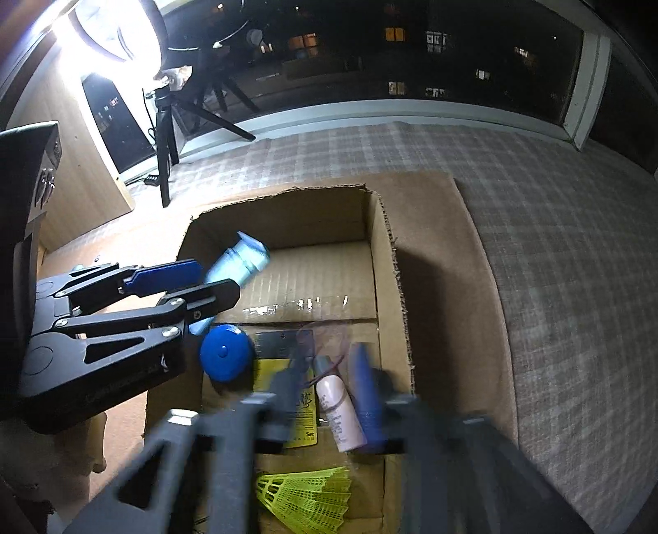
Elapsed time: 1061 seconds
> Of pixel (480, 262) and pixel (144, 171), which sits deeper in the scene?
pixel (144, 171)
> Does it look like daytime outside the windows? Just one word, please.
No
> what depth is the yellow card at (306, 415) at
167 millimeters
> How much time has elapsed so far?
1061 seconds have elapsed.
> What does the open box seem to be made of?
It seems to be made of brown corrugated cardboard.
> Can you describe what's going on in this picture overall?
A black robotic gripper is holding a light blue item over an open cardboard box containing several small objects, including a blue round item and a yellow-green shuttlecock. The box rests on a brown sheet over a grey checked surface. Behind it are a bright lamp on a stand and dark windows with a few lit windows visible outside.
